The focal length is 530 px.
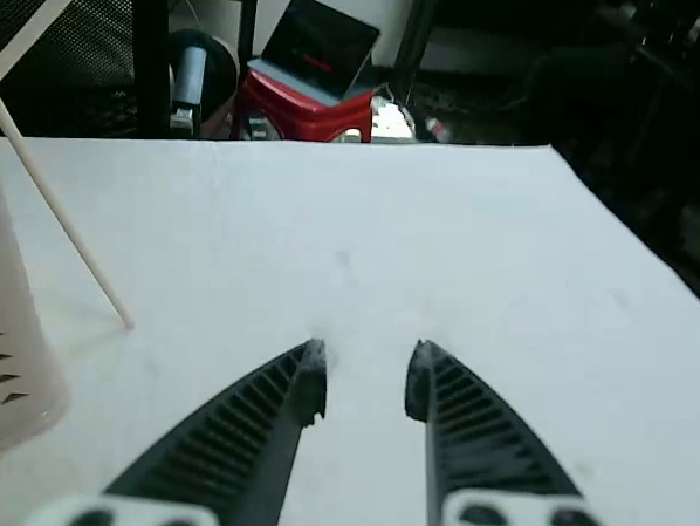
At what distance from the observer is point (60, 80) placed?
1.846 ft

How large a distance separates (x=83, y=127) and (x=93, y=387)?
422 mm

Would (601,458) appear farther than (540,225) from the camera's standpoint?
No

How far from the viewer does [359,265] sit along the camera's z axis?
0.387 m

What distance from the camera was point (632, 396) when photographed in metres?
0.351

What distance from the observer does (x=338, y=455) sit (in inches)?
11.39

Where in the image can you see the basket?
(0, 322)

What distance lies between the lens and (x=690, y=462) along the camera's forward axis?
32.7 centimetres

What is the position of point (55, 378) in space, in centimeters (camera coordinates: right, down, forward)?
(-15.0, 5.9, 26.7)

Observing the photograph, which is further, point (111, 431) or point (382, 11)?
point (382, 11)

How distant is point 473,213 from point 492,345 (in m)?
0.134

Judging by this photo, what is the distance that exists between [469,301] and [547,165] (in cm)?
21.5

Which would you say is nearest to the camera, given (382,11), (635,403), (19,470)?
(19,470)

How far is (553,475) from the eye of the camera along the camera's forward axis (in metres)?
0.088

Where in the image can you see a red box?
[307,102]

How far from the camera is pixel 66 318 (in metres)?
0.312

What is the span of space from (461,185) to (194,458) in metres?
0.421

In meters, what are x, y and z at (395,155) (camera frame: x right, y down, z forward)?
(0.042, -0.100, 0.496)

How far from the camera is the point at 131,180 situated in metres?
0.405
